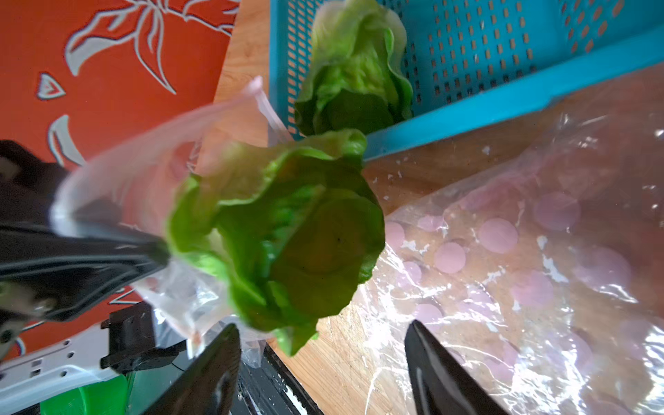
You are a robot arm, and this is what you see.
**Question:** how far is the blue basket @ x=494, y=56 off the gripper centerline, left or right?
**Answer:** Right by 15.3cm

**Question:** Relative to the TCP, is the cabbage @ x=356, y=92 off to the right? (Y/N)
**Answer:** Y

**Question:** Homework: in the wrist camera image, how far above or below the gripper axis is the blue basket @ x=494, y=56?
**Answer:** Up by 10.4cm

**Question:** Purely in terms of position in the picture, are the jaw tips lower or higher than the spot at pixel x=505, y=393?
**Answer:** Higher

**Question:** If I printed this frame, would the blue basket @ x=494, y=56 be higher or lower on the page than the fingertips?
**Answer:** Higher

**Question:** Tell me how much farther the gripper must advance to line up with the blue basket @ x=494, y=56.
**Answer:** 18.4cm

